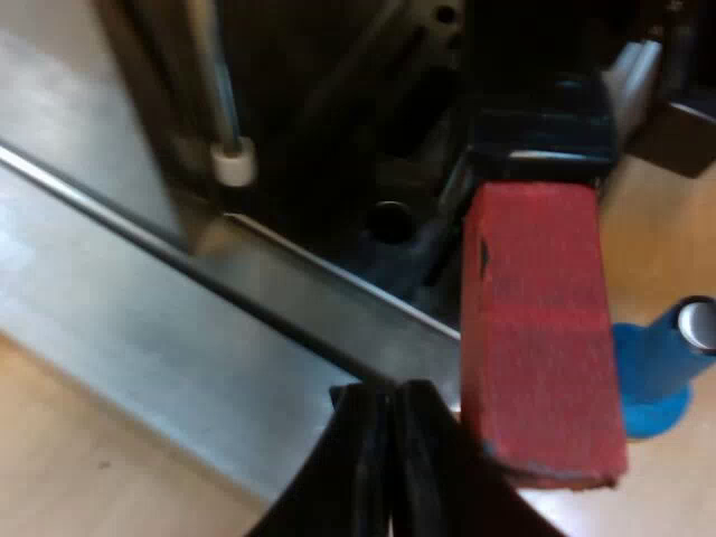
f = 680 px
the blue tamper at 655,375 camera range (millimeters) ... 260
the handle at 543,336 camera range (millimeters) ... 94
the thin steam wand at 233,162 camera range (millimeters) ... 229
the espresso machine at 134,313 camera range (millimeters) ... 244
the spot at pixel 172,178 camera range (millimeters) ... 225
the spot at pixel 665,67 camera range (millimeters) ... 150
